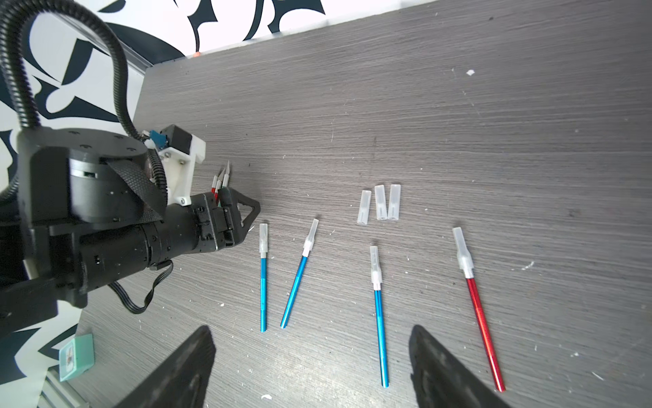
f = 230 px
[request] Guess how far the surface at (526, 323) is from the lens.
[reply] about 0.217 m
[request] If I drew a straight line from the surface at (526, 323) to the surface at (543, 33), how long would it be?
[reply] about 0.298 m
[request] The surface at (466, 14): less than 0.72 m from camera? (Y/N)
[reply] Y
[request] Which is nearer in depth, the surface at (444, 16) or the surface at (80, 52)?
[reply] the surface at (444, 16)
